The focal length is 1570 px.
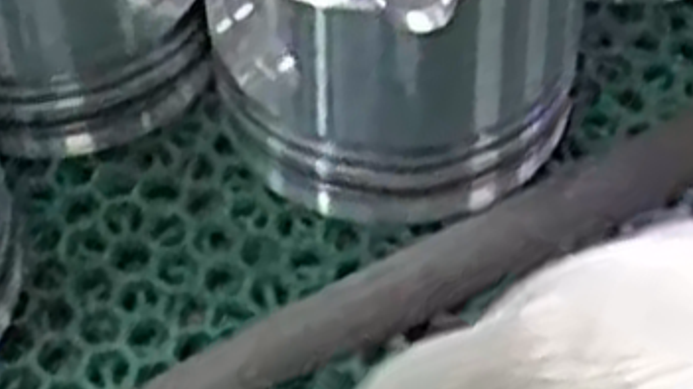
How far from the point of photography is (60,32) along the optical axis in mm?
388

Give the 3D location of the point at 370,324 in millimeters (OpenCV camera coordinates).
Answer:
(5, 30, 366)

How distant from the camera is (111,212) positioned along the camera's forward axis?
38.9cm

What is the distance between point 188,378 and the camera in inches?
14.19

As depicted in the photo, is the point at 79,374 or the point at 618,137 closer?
the point at 79,374

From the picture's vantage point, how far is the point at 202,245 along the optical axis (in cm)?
38.3

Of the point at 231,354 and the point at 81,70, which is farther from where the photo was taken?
the point at 81,70

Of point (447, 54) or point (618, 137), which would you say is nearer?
point (447, 54)

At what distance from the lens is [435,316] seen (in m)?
0.370

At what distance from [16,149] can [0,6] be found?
4.5 cm

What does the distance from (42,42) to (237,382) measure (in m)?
0.099

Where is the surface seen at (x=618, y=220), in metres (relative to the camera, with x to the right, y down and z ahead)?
(0.066, 0.006, 0.382)

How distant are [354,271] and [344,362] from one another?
0.082 feet

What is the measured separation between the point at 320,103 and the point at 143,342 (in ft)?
0.229

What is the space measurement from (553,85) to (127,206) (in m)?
0.113

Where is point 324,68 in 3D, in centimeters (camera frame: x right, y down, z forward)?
(-0.5, -2.9, 35.6)

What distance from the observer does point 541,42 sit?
0.385 m

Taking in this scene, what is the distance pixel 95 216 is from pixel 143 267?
0.065 feet

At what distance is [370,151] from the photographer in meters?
0.371

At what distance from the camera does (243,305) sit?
0.376 metres

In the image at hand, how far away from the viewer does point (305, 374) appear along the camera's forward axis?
360 mm
